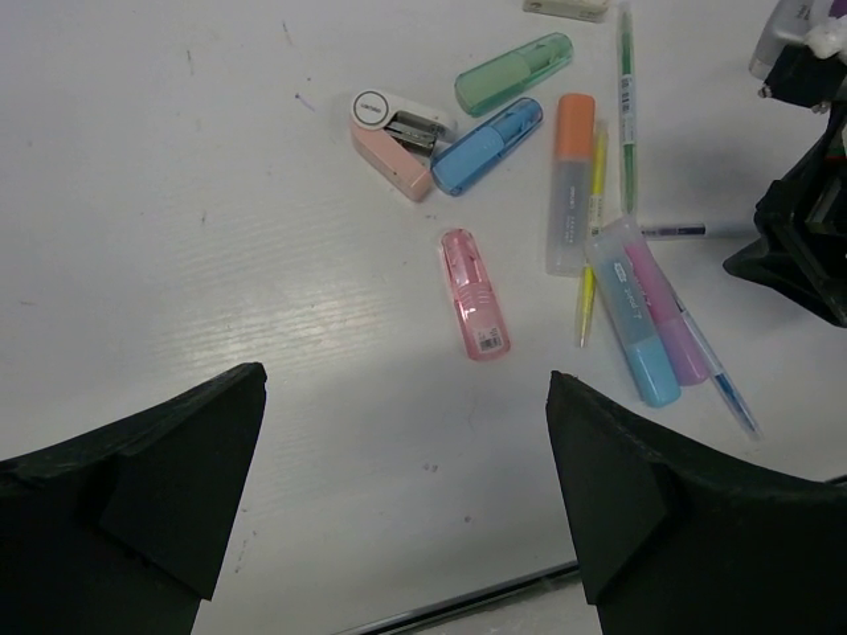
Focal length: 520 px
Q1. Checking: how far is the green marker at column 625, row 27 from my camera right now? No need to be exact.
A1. About 0.35 m.

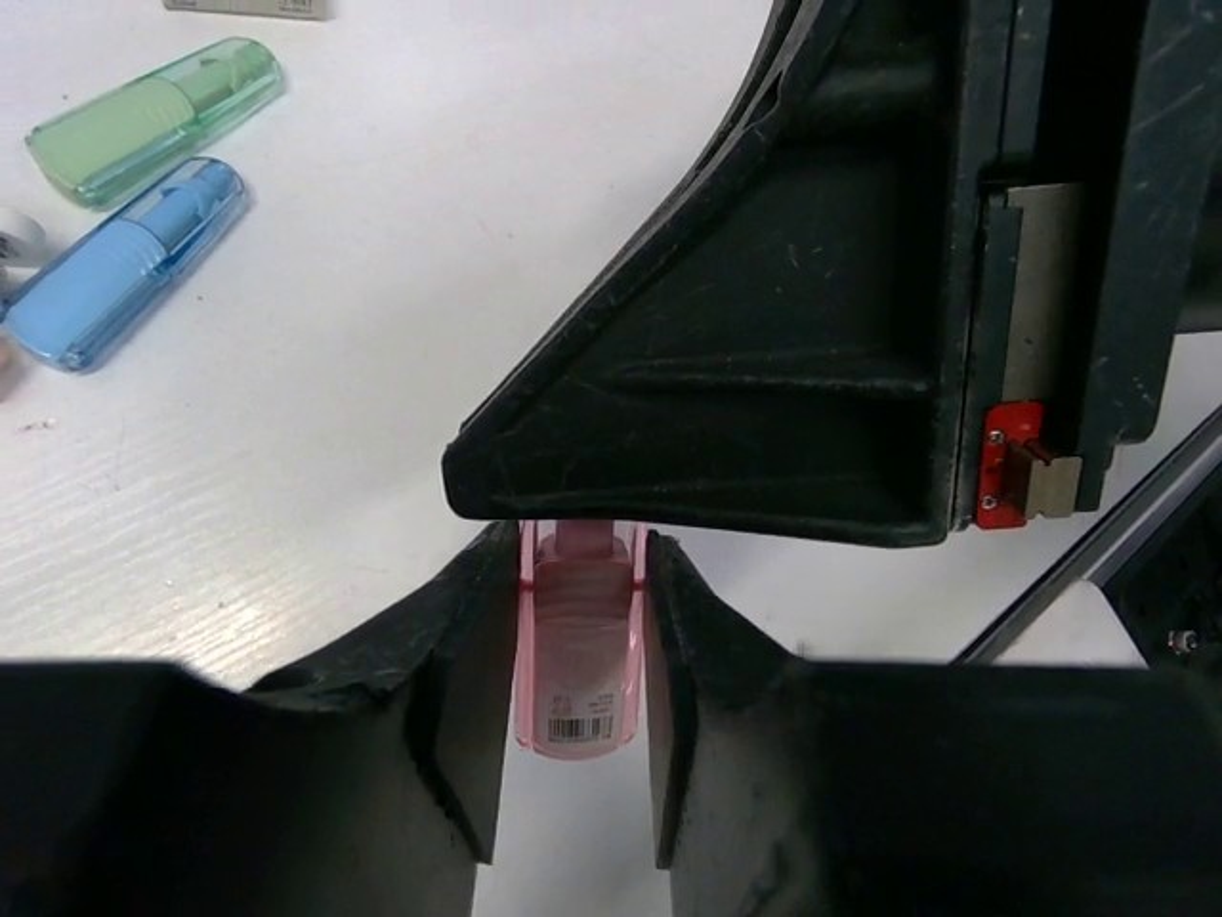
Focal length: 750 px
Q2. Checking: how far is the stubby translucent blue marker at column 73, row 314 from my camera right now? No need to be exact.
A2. About 0.22 m.

